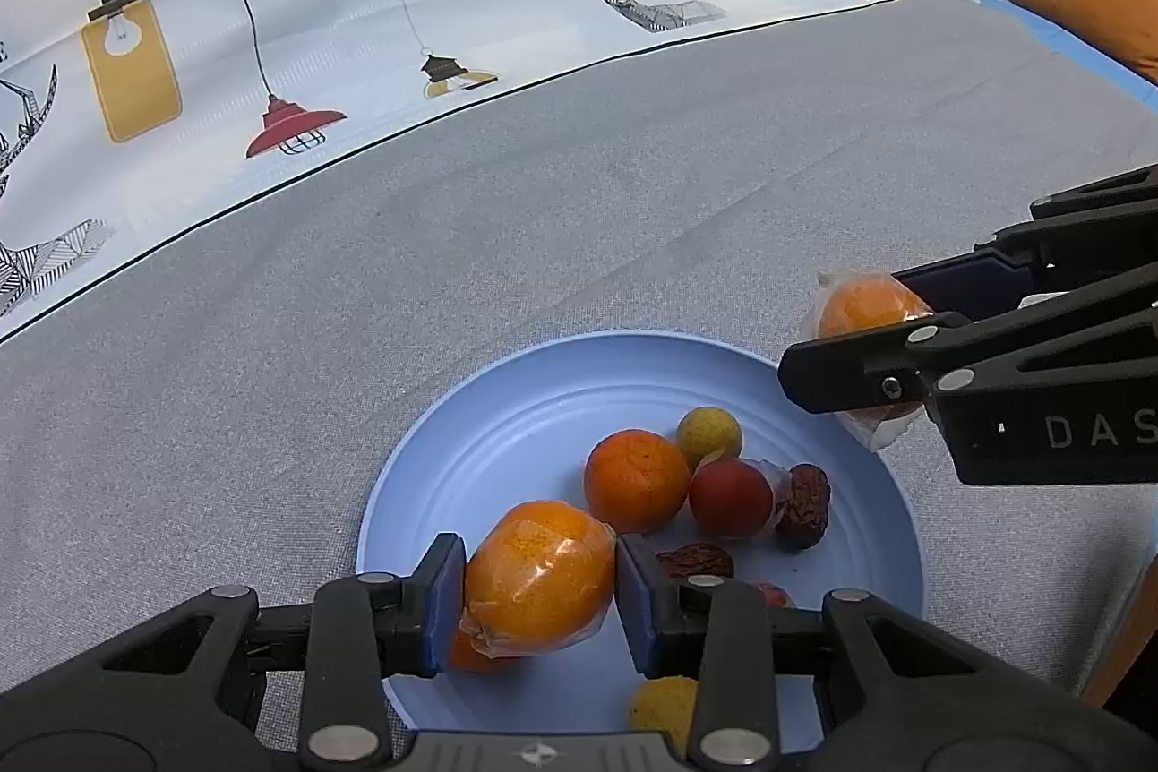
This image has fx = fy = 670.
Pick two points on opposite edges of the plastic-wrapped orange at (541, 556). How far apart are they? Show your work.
True size ≈ 3.6 cm
Opposite edges: (535, 656), (545, 500)
Size in pixels = √((545 - 535)² + (656 - 500)²) = 156 px
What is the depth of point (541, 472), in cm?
25.7
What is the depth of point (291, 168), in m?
0.41
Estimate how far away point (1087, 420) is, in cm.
7.6
